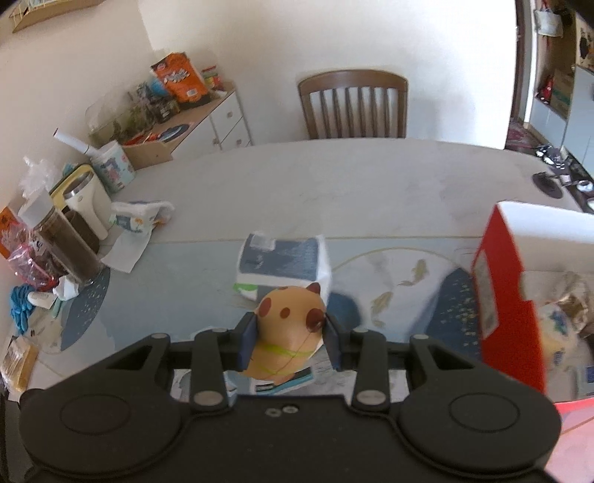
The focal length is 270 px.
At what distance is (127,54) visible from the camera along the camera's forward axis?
0.77 metres

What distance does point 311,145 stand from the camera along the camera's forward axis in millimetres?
577

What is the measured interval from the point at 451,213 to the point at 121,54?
1233 millimetres

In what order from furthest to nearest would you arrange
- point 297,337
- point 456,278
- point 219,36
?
point 219,36
point 456,278
point 297,337

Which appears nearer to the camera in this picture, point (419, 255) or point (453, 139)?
point (419, 255)

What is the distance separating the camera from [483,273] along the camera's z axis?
262 millimetres

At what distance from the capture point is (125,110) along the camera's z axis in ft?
2.51

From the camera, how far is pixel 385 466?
35 mm

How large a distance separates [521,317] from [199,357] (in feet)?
0.78

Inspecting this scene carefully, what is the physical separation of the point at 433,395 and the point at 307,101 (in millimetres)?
1175

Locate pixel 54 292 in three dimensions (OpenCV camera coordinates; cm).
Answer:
(-46.8, 7.6, 39.7)

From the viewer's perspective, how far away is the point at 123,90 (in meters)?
0.76

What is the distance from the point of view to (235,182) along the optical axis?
0.53 m

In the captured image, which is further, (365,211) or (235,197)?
(235,197)

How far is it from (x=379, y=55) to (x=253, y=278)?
1.07 meters

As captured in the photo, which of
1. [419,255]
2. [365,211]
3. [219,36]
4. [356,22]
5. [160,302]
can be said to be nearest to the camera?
[419,255]

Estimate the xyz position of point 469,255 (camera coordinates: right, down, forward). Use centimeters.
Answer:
(24.2, 0.2, 31.8)

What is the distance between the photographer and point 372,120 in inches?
41.98

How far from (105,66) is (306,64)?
80.6 centimetres

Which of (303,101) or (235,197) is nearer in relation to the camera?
(235,197)

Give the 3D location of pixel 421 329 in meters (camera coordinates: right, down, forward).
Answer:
(0.144, 0.082, 0.272)

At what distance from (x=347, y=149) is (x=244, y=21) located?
2.737 ft

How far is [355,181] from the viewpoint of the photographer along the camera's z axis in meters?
0.46
